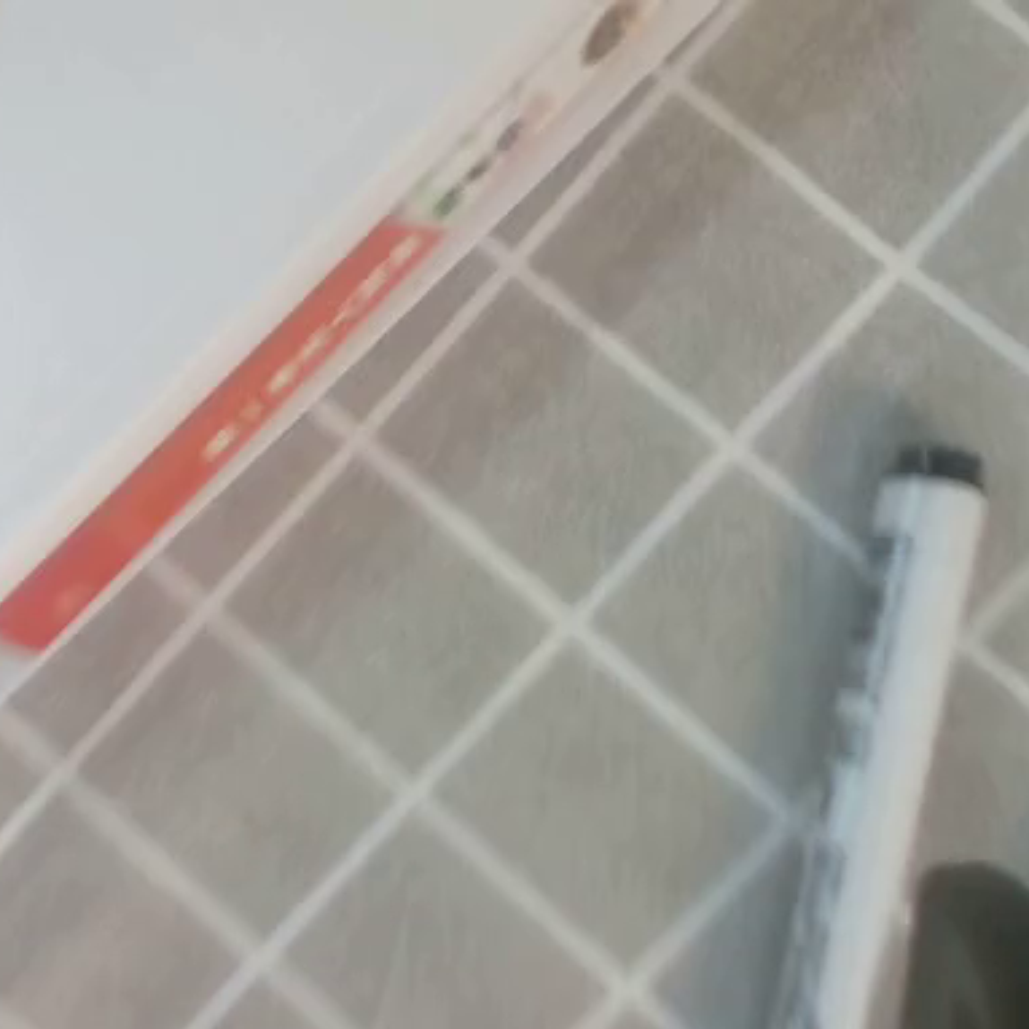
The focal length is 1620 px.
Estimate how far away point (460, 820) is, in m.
0.270
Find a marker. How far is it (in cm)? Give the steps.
Position in the image: (930, 509)
Edge pixels: (808, 861), (905, 881)
Apparent size = √((905 - 808)² + (881 - 861)²) = 99 px
Real size ≈ 1.5 cm
Distance = focal length · real size / apparent size = 1620 · 1.5 / 99 = 24.5 cm
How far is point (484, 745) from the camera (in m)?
0.270
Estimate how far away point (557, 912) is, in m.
0.267
